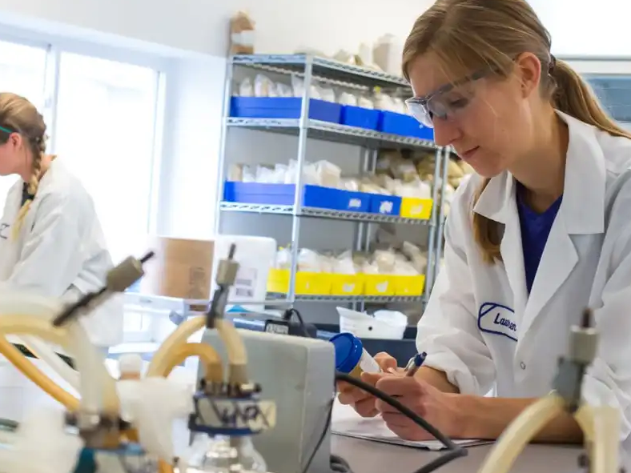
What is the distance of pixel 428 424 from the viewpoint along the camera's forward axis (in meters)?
1.33

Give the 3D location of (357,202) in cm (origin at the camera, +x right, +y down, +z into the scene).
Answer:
(23, -19, 572)

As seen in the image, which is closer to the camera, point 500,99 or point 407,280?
point 500,99

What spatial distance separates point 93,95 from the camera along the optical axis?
5455 millimetres

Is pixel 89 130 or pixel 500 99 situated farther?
pixel 89 130

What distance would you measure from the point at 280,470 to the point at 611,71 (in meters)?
4.87

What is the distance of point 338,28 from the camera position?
6334 millimetres

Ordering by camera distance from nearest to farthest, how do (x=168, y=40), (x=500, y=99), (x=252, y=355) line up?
(x=252, y=355) → (x=500, y=99) → (x=168, y=40)

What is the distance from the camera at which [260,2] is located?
19.0 ft

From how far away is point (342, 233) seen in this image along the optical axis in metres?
6.28

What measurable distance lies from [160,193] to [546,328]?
4.38 metres

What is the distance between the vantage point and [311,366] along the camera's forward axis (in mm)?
1059

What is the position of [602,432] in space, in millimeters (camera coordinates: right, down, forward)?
(169, 116, 624)

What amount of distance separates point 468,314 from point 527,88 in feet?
1.52

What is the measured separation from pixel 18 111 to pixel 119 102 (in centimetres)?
224

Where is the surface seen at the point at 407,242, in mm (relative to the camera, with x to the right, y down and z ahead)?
(565, 35, 6475)

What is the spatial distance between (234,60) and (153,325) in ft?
4.87

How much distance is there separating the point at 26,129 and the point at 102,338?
0.74 m

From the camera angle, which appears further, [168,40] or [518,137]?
[168,40]

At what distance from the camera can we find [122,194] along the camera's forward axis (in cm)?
567

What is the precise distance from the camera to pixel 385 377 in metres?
1.43

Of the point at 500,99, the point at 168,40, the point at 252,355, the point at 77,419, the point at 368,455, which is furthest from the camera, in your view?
the point at 168,40

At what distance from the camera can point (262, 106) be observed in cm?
548
